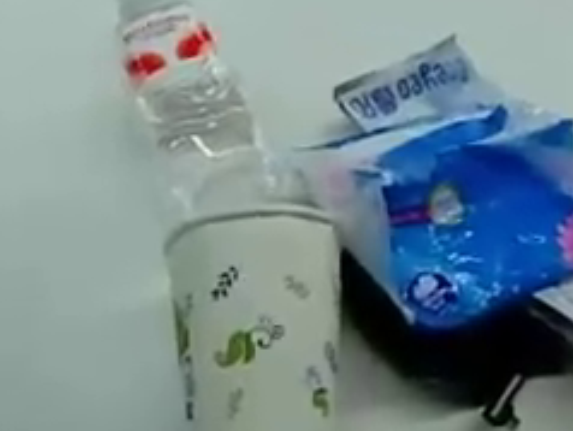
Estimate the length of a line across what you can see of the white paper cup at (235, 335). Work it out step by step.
True size ≈ 5.4 cm
Edges: (178, 339), (337, 330)
Size in the image = sqrt((337 - 178)^2 + (339 - 330)^2) = 159 px
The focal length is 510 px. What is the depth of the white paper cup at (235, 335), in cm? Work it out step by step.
Distance from the camera = focal length * true size / size in the image = 510 * 5.4 / 159 = 17.3 cm
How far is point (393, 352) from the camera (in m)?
0.226
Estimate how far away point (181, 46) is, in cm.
22.4
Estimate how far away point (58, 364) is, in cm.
20.8
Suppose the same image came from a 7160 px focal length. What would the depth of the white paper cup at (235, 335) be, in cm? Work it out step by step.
Distance from the camera = focal length * true size / size in the image = 7160 * 5.4 / 159 = 243.2 cm
